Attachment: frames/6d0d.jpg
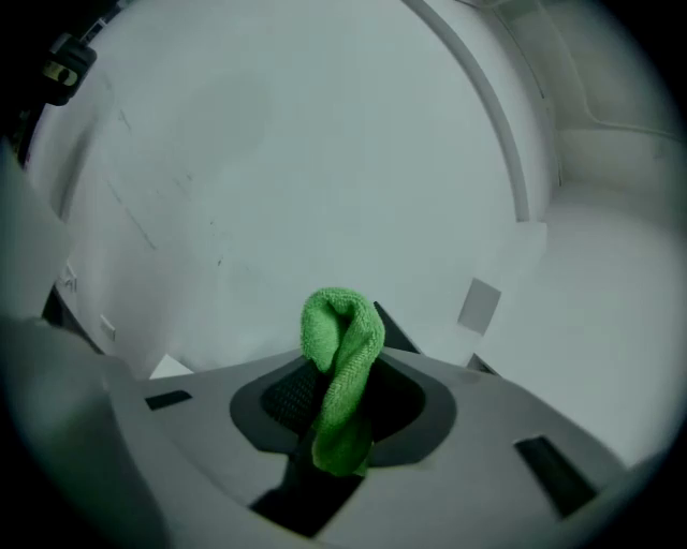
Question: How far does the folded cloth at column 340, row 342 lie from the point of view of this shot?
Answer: roughly 8.5 cm

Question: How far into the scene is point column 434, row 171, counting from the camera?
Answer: roughly 41.9 cm

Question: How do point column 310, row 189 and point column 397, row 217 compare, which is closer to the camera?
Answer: point column 310, row 189

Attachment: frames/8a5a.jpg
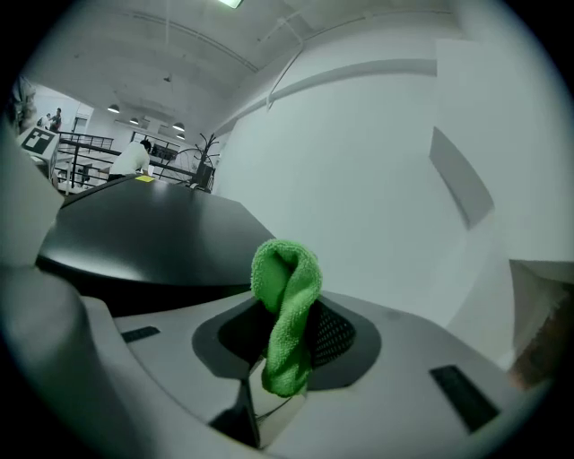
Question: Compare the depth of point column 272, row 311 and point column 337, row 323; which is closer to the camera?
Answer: point column 337, row 323

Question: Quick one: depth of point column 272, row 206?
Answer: roughly 76.4 cm

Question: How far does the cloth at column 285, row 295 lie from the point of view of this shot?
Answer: roughly 8.7 cm

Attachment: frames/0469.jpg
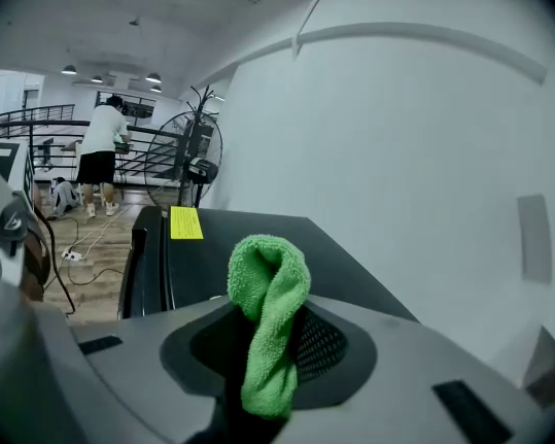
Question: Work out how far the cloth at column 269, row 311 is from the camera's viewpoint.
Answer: roughly 8.6 cm

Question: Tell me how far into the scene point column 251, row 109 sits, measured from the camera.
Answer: roughly 106.2 cm

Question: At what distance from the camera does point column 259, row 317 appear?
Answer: roughly 9.4 cm

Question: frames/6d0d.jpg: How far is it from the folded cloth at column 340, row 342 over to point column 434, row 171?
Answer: roughly 55.3 cm

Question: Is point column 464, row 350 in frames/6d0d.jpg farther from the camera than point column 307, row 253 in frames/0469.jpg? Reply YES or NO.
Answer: YES

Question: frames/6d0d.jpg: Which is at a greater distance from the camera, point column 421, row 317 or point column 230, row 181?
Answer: point column 421, row 317

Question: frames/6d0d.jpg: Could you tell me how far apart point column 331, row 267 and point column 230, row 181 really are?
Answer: roughly 33.0 cm

